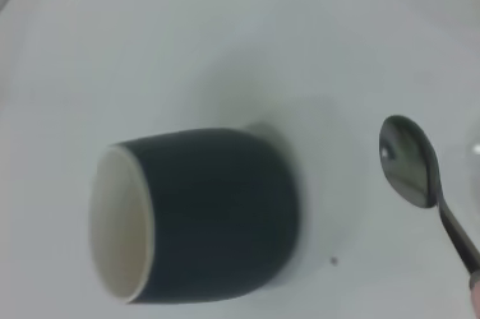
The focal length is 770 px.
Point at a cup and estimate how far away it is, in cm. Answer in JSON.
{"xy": [197, 208], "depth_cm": 36.6}
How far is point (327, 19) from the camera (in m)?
0.387
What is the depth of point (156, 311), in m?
0.550
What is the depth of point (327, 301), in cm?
39.5
